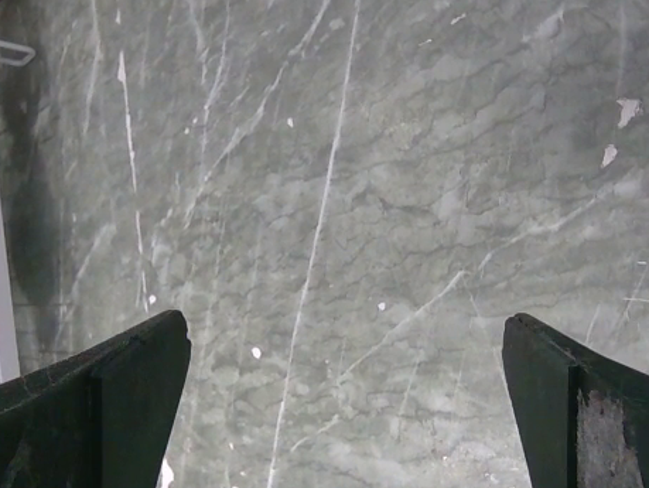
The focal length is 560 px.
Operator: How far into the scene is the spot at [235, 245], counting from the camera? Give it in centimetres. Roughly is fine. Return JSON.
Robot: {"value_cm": 33}
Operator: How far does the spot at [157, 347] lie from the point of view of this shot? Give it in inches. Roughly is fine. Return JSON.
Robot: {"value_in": 5}
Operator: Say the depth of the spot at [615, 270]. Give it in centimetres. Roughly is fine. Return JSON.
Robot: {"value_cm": 19}
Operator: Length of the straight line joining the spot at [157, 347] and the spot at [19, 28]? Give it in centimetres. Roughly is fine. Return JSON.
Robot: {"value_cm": 51}
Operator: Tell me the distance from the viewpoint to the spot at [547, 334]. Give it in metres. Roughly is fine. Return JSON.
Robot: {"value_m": 0.12}
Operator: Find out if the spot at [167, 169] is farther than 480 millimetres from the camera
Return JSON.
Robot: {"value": false}
